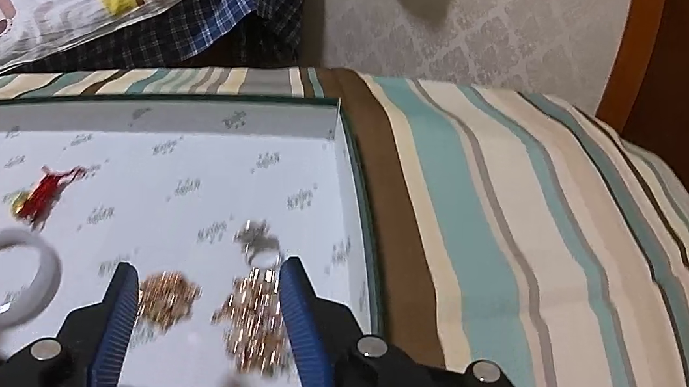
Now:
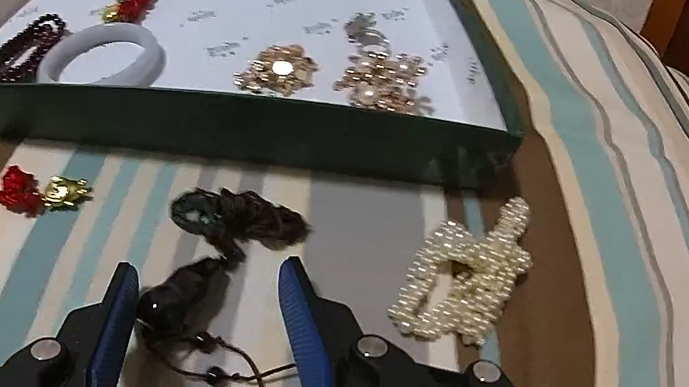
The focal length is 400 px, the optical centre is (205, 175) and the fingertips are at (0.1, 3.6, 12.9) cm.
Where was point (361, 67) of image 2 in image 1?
[239, 299]
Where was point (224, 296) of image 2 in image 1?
out of view
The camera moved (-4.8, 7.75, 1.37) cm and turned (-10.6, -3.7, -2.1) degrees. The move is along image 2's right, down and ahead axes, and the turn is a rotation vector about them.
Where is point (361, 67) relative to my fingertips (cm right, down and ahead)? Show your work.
Match in image 1: (239, 299)
Lens distortion: too large to triangulate
Depth by eye ~ 17.7 cm
Right of the camera ~ 7.5 cm
Down from the camera ~ -5.2 cm
From the fingertips = (right, down, depth) - fingertips = (7.5, -5.2, 17.7) - (0.1, 3.6, 12.9) = (7.4, -8.8, 4.8) cm
Between the fingers? no
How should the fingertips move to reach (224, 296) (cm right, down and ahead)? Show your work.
Match in image 1: out of view, so can't triangulate
Depth by eye ~ 12.6 cm
Right of the camera ~ 0.6 cm
Down from the camera ~ 4.0 cm
From the fingertips = (right, down, depth) - fingertips = (0.6, 4.0, 12.6) - (0.1, 3.6, 12.9) = (0.5, 0.4, -0.3) cm
Between the fingers? yes
